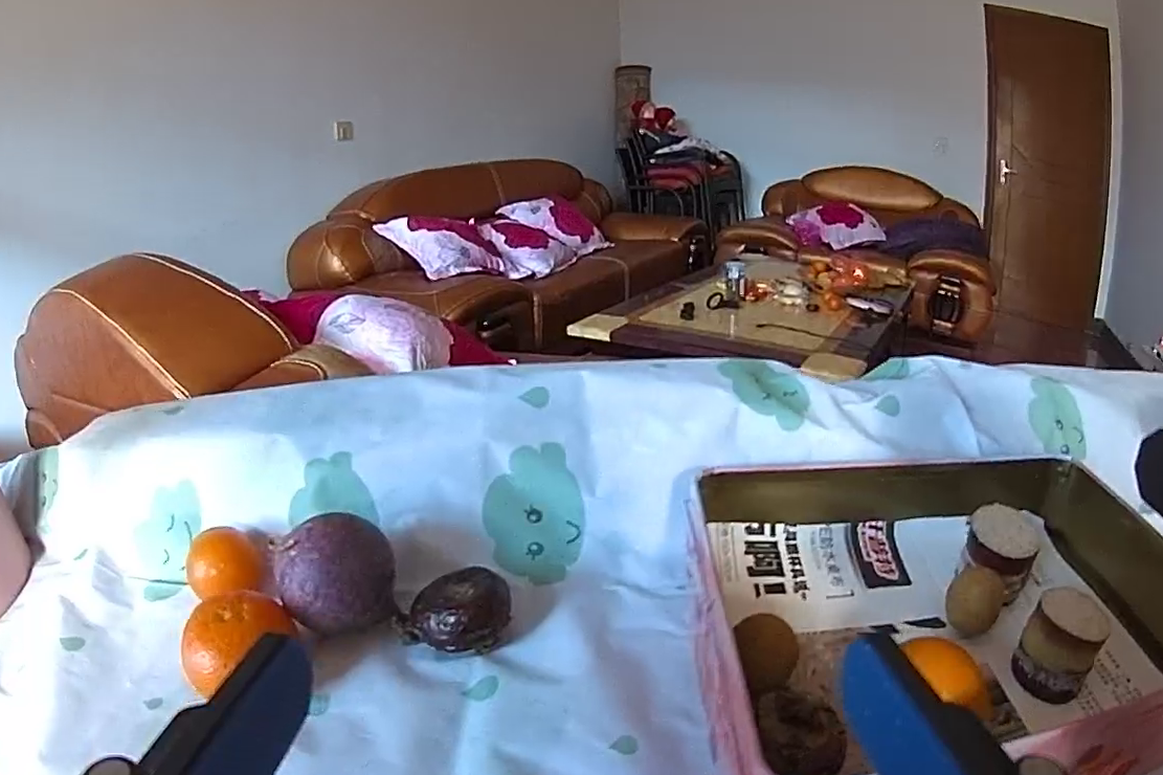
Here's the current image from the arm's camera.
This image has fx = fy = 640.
On a mirror-reversed display of this view, which side of the big orange at 222,629 would the dark wrinkled fruit at 461,611 show up on, right or left?
Answer:
left
Reading this photo left to right like a line of text, which comes first, the dark wrinkled fruit at 461,611 or the big orange at 222,629?
Answer:
the big orange
